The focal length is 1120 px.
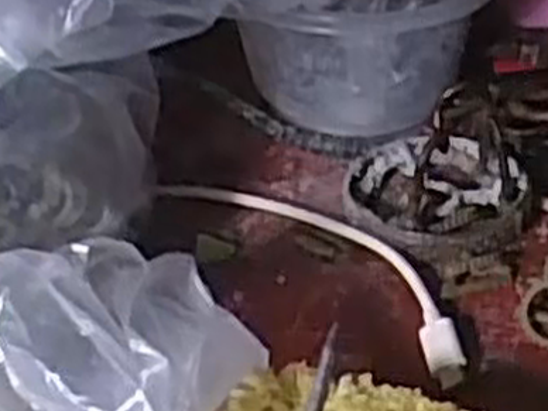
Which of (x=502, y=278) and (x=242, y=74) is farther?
(x=242, y=74)

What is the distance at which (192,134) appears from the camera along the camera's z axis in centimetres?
44.9

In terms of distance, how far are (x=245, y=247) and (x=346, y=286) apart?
4.0 cm

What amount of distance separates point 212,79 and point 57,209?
0.119 metres

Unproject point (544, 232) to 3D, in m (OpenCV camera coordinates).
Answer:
(0.100, 0.010, 0.409)

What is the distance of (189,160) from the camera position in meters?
0.456

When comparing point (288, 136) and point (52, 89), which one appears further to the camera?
point (288, 136)

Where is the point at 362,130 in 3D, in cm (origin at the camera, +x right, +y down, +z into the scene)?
(3.6, -3.1, 46.0)

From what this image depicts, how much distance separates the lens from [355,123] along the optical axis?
1.499 ft

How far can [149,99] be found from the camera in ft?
1.255

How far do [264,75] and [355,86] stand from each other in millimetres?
35

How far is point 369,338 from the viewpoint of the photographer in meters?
0.368

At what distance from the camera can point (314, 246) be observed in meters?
0.406

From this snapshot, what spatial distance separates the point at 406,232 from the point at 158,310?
0.122 metres

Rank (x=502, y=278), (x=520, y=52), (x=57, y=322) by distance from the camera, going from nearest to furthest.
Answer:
1. (x=57, y=322)
2. (x=502, y=278)
3. (x=520, y=52)

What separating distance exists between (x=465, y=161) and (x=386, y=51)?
0.055 meters

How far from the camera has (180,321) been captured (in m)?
0.292

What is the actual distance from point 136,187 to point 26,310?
109 mm

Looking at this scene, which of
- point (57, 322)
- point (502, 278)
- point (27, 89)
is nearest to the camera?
point (57, 322)

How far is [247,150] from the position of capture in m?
0.454

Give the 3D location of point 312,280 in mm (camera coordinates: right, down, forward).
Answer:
(14, 26, 393)

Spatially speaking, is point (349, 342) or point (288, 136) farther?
point (288, 136)

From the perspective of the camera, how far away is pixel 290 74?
43.6cm
